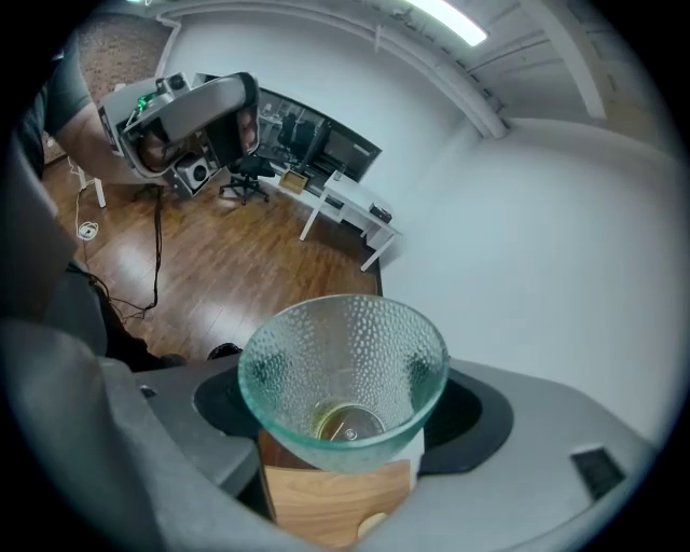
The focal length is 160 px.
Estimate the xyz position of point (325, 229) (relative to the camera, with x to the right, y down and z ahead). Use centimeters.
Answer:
(-28.5, -62.1, 224.4)

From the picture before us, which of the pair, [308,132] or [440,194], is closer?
[440,194]

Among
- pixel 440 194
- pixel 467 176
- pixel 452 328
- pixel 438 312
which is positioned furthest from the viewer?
pixel 440 194

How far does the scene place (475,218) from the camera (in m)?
1.079

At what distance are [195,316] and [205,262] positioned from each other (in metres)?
0.470

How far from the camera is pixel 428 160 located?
5.840 ft

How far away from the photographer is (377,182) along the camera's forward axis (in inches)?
83.28

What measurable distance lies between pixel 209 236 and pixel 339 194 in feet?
4.165

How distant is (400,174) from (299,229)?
156.3cm

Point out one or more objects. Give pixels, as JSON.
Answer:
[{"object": "cup", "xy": [343, 361]}]

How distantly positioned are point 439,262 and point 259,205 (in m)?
2.143

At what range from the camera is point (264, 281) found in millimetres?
1282

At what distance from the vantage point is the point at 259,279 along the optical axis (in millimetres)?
1268

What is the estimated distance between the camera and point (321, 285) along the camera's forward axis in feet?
5.160

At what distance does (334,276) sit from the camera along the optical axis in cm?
174.2

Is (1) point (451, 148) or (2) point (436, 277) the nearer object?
(2) point (436, 277)

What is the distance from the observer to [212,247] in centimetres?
119.7

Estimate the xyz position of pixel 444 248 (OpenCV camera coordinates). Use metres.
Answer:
(0.869, -0.215, 1.292)
